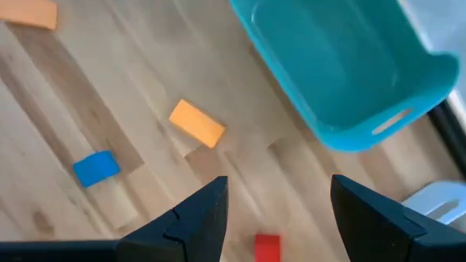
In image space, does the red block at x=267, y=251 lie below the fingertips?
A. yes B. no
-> A
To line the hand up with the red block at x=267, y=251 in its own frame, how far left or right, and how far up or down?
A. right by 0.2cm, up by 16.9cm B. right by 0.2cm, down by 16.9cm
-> B
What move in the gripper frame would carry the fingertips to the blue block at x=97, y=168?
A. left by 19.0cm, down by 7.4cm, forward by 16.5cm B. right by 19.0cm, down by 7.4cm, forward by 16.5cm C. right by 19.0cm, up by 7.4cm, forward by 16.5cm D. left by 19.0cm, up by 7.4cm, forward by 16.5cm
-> A
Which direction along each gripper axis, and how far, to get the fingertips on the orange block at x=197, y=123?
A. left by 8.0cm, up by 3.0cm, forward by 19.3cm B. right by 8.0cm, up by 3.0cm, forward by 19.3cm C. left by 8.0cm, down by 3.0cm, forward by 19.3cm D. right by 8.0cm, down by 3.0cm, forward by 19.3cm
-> C
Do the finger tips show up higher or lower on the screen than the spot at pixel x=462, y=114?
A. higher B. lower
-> B
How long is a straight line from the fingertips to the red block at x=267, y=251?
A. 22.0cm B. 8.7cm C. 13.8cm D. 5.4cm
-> A
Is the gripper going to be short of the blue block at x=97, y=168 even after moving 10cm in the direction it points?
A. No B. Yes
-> B
